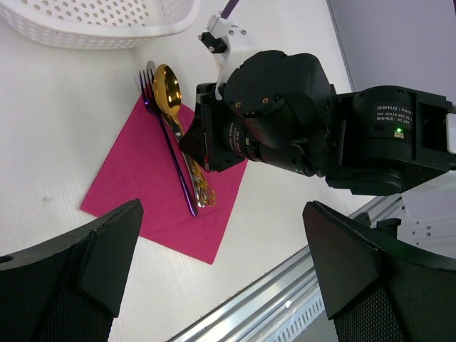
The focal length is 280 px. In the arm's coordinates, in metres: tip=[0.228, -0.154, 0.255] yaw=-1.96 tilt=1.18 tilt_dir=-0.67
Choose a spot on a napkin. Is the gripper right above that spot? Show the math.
Napkin: pixel (138, 170)
Going straight down, the gripper lands at: (112, 222)
Error right in the image ≈ 0.026 m
Error up in the image ≈ 0.068 m
Image right, in the arm's axes = (cos(yaw), sin(yaw)) = (cos(-1.96), sin(-1.96)) = (-0.379, -0.925)
Image up, in the arm's axes = (-sin(yaw), cos(yaw)) = (0.925, -0.379)
Move = error right * image right + error up * image up = 0.026 * (-0.379, -0.925) + 0.068 * (0.925, -0.379) = (0.053, -0.050) m
Goal = tip + move = (0.228, -0.154) + (0.053, -0.050) = (0.281, -0.204) m
Length of the move = sqrt(0.053^2 + (-0.050)^2) = 0.073 m
Lined up (within 0.02 m)? 0.073 >= 0.02, so no
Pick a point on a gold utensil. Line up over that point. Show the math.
Gold utensil: pixel (167, 90)
Going straight down, the gripper lands at: (112, 222)
Error right in the image ≈ 0.044 m
Error up in the image ≈ 0.170 m
Image right, in the arm's axes = (cos(yaw), sin(yaw)) = (cos(-1.96), sin(-1.96)) = (-0.379, -0.925)
Image up, in the arm's axes = (-sin(yaw), cos(yaw)) = (0.925, -0.379)
Move = error right * image right + error up * image up = 0.044 * (-0.379, -0.925) + 0.170 * (0.925, -0.379) = (0.141, -0.105) m
Goal = tip + move = (0.228, -0.154) + (0.141, -0.105) = (0.369, -0.259) m
Length of the move = sqrt(0.141^2 + (-0.105)^2) = 0.176 m
Lined up before the move (within 0.02 m)? 0.176 >= 0.02, so no
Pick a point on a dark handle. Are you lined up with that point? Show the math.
Dark handle: pixel (189, 199)
Going straight down, the gripper lands at: (112, 222)
Error right in the image ≈ 0.102 m
Error up in the image ≈ 0.035 m
Image right, in the arm's axes = (cos(yaw), sin(yaw)) = (cos(-1.96), sin(-1.96)) = (-0.379, -0.925)
Image up, in the arm's axes = (-sin(yaw), cos(yaw)) = (0.925, -0.379)
Move = error right * image right + error up * image up = 0.102 * (-0.379, -0.925) + 0.035 * (0.925, -0.379) = (-0.006, -0.108) m
Goal = tip + move = (0.228, -0.154) + (-0.006, -0.108) = (0.222, -0.262) m
Length of the move = sqrt((-0.006)^2 + (-0.108)^2) = 0.108 m
Lined up (within 0.02 m)? 0.108 >= 0.02, so no
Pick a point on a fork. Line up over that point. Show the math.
Fork: pixel (146, 76)
Going straight down, the gripper lands at: (112, 222)
Error right in the image ≈ 0.026 m
Error up in the image ≈ 0.204 m
Image right, in the arm's axes = (cos(yaw), sin(yaw)) = (cos(-1.96), sin(-1.96)) = (-0.379, -0.925)
Image up, in the arm's axes = (-sin(yaw), cos(yaw)) = (0.925, -0.379)
Move = error right * image right + error up * image up = 0.026 * (-0.379, -0.925) + 0.204 * (0.925, -0.379) = (0.179, -0.101) m
Goal = tip + move = (0.228, -0.154) + (0.179, -0.101) = (0.407, -0.255) m
Length of the move = sqrt(0.179^2 + (-0.101)^2) = 0.206 m
Lined up before the move (within 0.02 m)? 0.206 >= 0.02, so no
